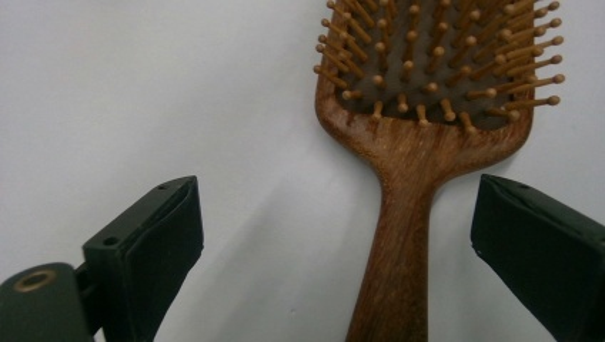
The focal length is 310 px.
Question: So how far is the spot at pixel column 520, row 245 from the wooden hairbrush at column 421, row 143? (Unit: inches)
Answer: 1.8in

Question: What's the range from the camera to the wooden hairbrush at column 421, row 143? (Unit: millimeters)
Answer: 111mm

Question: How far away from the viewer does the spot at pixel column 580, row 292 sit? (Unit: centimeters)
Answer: 6.2cm

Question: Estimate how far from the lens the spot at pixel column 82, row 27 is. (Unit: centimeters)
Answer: 17.3cm

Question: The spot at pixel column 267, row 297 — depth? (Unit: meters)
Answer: 0.116m

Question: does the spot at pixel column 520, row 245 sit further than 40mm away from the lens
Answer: yep

